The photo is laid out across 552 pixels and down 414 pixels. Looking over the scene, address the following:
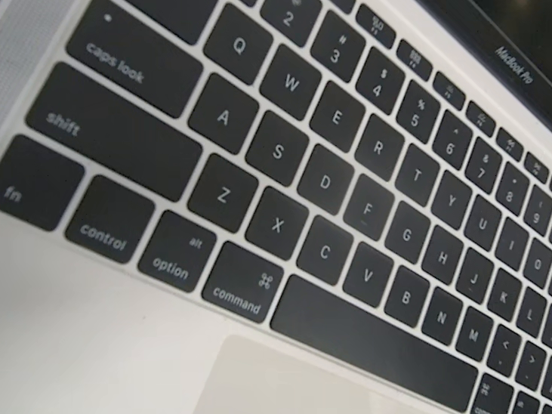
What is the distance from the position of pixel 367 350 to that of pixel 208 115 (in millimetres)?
89

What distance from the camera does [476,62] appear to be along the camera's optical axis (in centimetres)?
18.3

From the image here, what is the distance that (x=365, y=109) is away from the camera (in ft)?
0.533

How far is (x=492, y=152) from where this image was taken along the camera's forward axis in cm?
19.0

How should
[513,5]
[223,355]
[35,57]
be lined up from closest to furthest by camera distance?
[35,57] → [223,355] → [513,5]

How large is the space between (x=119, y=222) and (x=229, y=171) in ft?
0.103

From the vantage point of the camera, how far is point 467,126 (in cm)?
18.3

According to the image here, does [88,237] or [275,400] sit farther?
[275,400]

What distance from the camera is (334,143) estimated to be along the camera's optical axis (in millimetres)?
159

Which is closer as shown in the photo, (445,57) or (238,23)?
(238,23)

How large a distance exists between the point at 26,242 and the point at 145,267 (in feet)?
0.092

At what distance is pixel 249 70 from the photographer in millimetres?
144

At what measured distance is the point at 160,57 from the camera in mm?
134

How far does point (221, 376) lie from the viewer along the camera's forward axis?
0.485 ft

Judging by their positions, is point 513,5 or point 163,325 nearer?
point 163,325

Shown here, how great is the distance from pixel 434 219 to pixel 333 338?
0.055m

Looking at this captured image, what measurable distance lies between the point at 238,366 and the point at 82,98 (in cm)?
8.0

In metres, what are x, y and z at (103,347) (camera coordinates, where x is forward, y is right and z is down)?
(0.134, -0.042, 0.032)

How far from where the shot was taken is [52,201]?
0.126m

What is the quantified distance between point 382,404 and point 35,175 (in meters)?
0.126

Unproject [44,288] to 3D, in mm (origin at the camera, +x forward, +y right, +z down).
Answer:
(127, -54, 18)

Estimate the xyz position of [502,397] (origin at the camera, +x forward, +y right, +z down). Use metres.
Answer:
(0.199, 0.090, 0.070)

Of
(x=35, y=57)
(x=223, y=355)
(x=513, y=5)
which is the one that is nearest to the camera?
(x=35, y=57)
